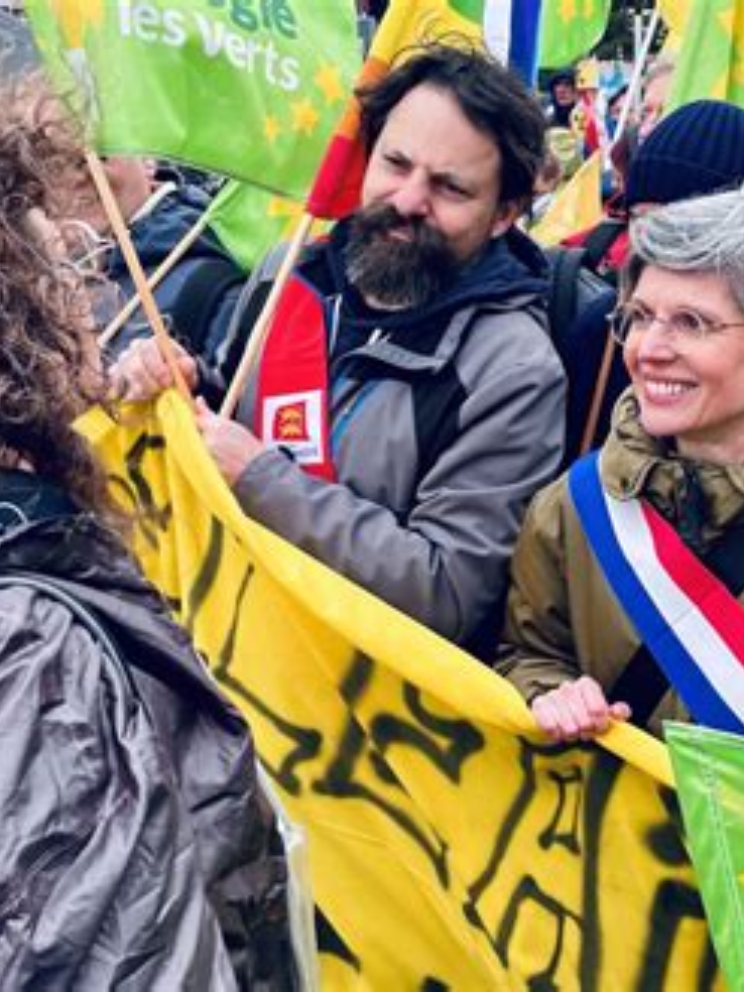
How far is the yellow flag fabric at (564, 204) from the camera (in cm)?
638.7
